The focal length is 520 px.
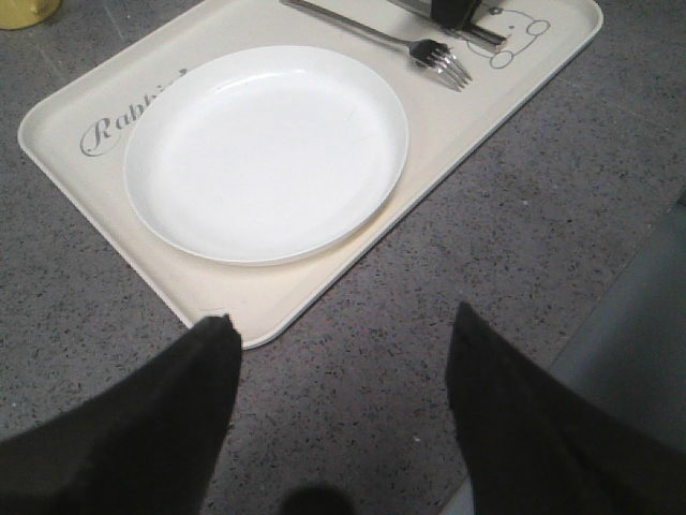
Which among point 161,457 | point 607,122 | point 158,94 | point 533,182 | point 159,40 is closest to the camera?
point 161,457

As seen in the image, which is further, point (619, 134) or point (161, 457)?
point (619, 134)

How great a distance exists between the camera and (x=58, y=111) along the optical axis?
398 millimetres

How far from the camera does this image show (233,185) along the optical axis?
345 millimetres

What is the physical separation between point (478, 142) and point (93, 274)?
256 mm

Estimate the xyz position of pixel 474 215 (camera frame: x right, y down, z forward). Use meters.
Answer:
(0.080, -0.011, 0.322)

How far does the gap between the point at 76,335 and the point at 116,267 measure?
4.5cm

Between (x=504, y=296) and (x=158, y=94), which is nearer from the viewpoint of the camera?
(x=504, y=296)

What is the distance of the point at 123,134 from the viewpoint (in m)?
0.382

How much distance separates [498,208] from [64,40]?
0.391 metres

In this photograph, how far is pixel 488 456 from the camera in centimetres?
9.8

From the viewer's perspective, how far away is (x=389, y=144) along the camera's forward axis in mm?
347

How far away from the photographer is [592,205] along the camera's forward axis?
1.045ft

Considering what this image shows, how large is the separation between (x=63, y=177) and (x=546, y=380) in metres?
0.361

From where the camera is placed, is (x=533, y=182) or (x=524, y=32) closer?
(x=533, y=182)

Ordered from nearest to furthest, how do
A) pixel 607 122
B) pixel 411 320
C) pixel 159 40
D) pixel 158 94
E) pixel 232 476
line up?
1. pixel 232 476
2. pixel 411 320
3. pixel 607 122
4. pixel 158 94
5. pixel 159 40

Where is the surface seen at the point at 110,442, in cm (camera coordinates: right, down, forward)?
(-3.0, 2.7, 6.8)

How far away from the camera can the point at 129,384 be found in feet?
0.275

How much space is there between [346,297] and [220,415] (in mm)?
194

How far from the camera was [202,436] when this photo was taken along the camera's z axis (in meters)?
0.098

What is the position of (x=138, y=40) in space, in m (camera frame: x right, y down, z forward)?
(-0.173, -0.163, 0.448)

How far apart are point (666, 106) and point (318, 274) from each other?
0.851 ft

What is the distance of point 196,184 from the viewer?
0.348 m
